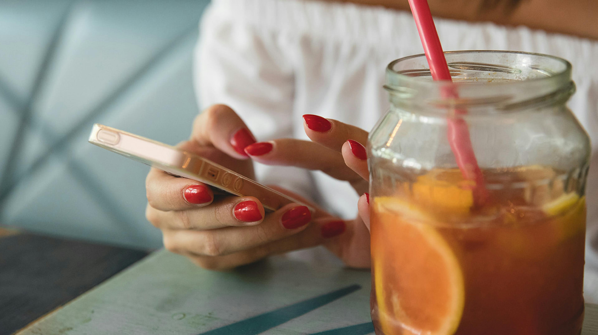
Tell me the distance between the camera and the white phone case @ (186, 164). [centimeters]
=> around 32.7 centimetres
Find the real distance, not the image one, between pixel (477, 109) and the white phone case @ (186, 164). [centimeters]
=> around 14.0 centimetres
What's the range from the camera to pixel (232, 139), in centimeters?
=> around 43.0 centimetres
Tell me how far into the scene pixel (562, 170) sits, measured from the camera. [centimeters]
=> around 28.4 centimetres
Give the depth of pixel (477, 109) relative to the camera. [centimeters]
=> around 27.6 centimetres
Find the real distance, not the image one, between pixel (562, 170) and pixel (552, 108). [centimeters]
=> around 2.7 centimetres
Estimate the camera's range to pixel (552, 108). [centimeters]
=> around 28.6 centimetres
